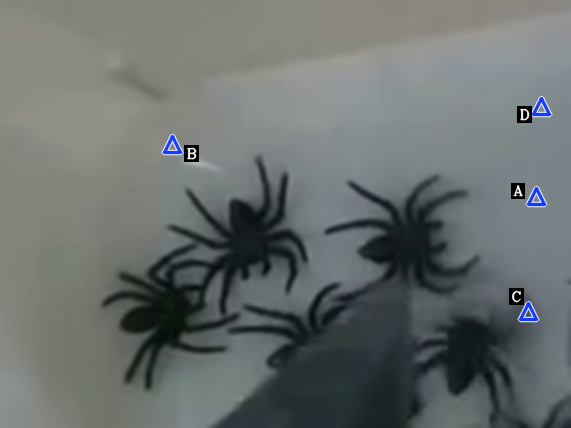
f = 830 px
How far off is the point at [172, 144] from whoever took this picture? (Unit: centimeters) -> 20.9 centimetres
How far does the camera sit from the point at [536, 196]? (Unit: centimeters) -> 17.3 centimetres
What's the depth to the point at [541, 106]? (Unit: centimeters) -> 17.5 centimetres
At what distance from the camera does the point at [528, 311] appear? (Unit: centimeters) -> 16.9 centimetres
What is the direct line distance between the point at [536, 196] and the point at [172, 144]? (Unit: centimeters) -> 8.9 centimetres
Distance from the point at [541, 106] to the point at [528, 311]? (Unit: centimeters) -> 4.5 centimetres
